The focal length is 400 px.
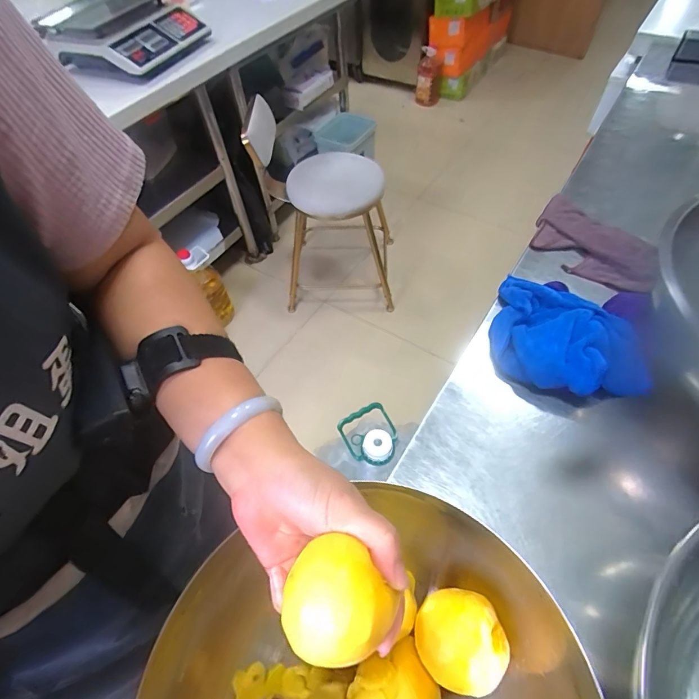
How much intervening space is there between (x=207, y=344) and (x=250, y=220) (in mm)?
1671

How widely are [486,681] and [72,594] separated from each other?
1.013 ft

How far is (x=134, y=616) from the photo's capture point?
378mm

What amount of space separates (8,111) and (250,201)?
1.681m

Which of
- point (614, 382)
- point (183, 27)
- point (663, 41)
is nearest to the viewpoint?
point (614, 382)

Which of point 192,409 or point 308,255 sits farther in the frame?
point 308,255

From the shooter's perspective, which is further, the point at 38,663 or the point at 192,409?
the point at 38,663

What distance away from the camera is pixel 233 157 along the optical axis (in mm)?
1632

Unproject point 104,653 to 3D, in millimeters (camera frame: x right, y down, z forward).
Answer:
(-233, 289, 384)

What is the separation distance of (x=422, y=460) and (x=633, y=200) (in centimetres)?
59.0

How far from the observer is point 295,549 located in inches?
10.07

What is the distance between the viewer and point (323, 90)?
6.991 feet

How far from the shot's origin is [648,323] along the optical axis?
0.519 metres

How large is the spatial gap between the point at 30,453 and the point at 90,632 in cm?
23.9

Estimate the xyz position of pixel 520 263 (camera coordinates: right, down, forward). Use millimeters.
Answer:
(272, -136, 641)

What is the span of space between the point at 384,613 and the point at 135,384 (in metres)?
0.210

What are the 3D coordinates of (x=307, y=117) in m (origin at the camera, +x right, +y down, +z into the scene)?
(-0.214, -1.170, 2.036)

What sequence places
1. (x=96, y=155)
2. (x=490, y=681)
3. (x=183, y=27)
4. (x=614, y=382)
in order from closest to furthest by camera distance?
(x=96, y=155) → (x=490, y=681) → (x=614, y=382) → (x=183, y=27)

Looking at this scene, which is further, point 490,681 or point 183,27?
point 183,27

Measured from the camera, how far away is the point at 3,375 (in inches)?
7.95

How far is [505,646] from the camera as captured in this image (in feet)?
0.960

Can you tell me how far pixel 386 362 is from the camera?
162.3 cm

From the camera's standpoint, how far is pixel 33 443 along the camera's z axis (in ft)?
0.719
